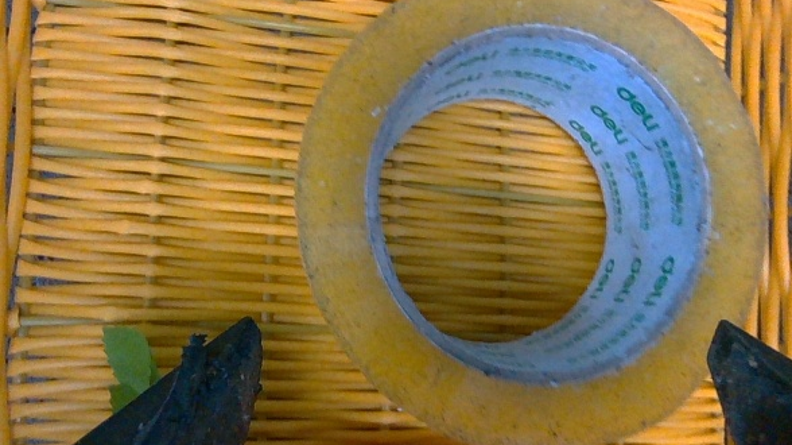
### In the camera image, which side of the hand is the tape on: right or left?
right

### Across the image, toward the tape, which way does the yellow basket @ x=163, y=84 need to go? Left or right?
right

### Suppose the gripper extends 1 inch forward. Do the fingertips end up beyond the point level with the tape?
no

